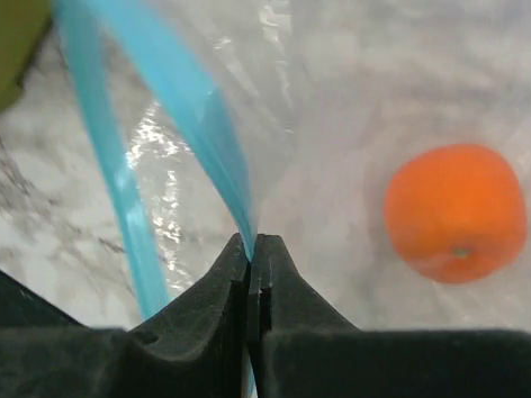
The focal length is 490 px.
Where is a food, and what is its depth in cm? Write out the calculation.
Location: (456, 222)
Edge pixels: (387, 231), (522, 197)
Apparent size = √((522 - 387)² + (231 - 197)²) = 139 px
Real size ≈ 7.8 cm
Depth = focal length · real size / apparent size = 490 · 7.8 / 139 = 27.5 cm
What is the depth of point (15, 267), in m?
0.407
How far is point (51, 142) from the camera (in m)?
0.404
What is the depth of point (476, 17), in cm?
29.8
